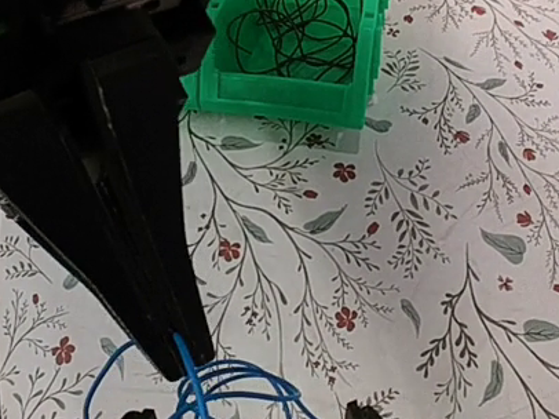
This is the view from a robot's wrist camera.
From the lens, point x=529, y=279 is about twenty-seven centimetres away.
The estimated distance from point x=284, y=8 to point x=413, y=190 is twenty-one centimetres.
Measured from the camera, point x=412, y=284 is twenty-eight centimetres away.
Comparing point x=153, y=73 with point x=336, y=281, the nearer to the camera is point x=153, y=73.
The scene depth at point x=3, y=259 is thirty-two centimetres.
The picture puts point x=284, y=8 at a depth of thirty-nine centimetres.
